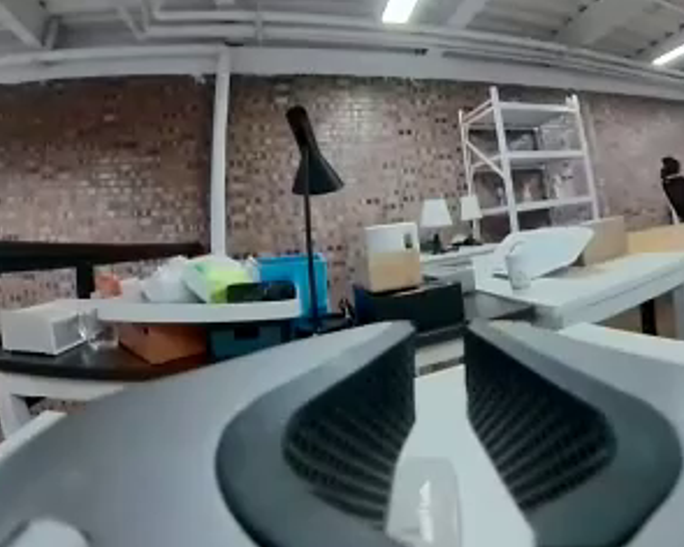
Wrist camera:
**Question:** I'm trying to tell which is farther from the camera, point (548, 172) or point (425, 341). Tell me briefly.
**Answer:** Looks like point (548, 172).

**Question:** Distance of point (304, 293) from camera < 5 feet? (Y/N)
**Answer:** Y

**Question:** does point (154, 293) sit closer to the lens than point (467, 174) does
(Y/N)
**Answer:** Y

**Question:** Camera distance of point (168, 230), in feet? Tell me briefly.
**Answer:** It's roughly 9.1 feet from the lens.

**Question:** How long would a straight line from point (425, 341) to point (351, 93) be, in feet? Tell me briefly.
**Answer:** approx 8.8 feet

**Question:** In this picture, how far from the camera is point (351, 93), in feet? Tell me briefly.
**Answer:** I'd estimate 9.2 feet.

